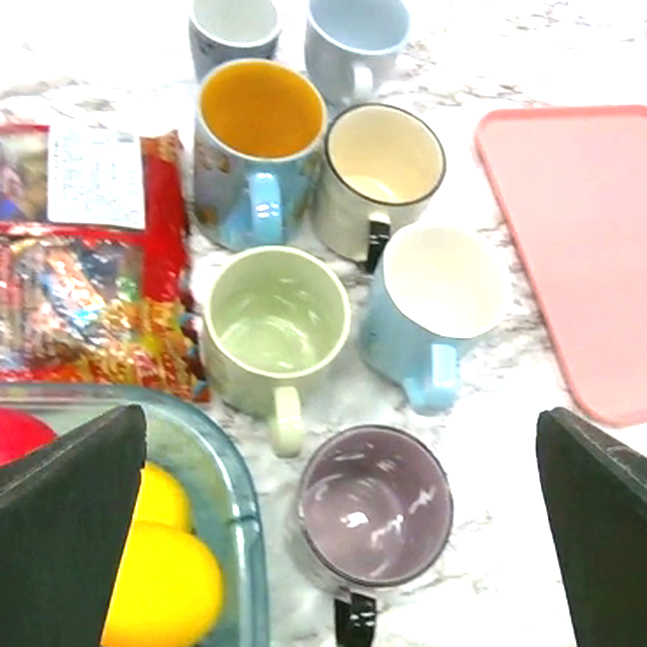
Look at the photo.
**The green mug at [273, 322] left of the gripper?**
Yes

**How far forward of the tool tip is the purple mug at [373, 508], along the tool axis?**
Around 5.1 in

